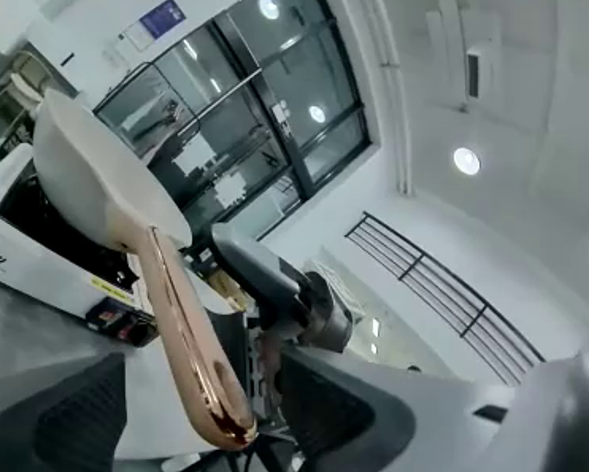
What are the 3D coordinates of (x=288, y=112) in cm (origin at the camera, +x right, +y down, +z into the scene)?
(-0.6, -183.8, 345.5)

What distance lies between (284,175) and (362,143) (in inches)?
74.93

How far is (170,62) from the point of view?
2.097 m

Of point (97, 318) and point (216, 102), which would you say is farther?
point (216, 102)

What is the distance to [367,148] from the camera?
188.15 inches

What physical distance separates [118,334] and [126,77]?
262.2 centimetres

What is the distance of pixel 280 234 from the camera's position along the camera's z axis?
422.7cm

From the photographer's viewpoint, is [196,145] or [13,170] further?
[196,145]

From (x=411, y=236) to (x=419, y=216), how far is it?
1.620 ft

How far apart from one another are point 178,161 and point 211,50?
1.454m

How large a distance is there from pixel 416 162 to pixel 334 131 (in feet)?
6.186

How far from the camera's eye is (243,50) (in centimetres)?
250.1

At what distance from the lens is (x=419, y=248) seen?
4488mm

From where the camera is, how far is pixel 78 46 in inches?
49.28

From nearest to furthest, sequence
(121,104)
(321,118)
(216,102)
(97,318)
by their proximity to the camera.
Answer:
(97,318) < (121,104) < (216,102) < (321,118)

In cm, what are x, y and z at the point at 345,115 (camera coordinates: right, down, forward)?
(98.1, -207.2, 416.4)

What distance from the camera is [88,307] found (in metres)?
0.221

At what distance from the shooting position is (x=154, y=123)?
2112 mm

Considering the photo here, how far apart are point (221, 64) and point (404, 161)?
379.9 cm

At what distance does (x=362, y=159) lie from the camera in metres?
4.656

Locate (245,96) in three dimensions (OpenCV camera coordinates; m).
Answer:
(-0.532, -1.835, 2.865)

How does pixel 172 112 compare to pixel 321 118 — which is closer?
pixel 172 112

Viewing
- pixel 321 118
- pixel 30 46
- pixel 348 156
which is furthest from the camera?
pixel 348 156
